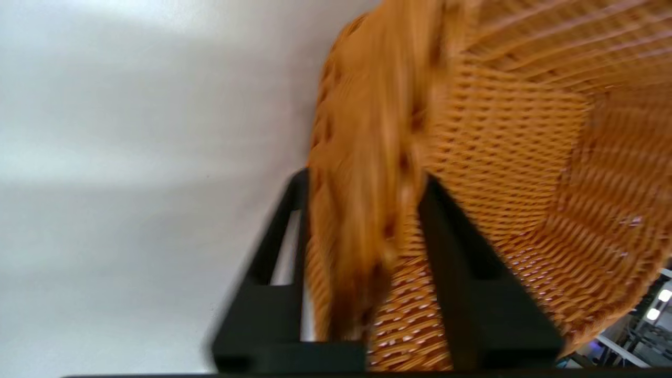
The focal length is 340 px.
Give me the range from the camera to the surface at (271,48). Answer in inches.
5.1 inches
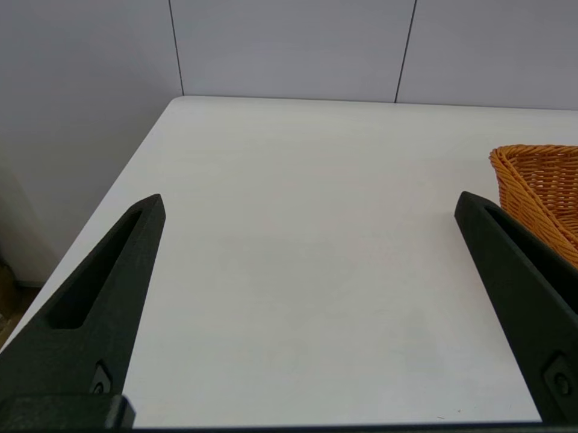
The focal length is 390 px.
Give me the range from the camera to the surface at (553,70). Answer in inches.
27.0 inches
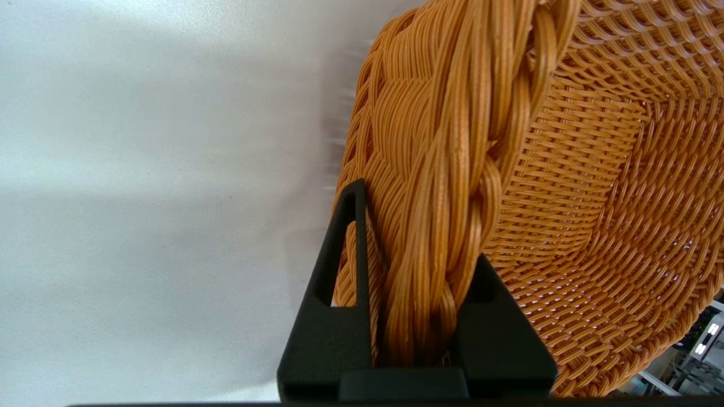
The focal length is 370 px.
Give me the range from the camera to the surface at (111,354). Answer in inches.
5.8 inches
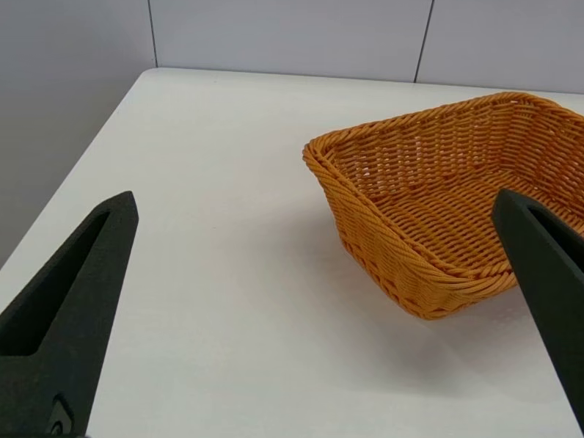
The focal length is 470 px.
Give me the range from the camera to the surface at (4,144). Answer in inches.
32.3 inches
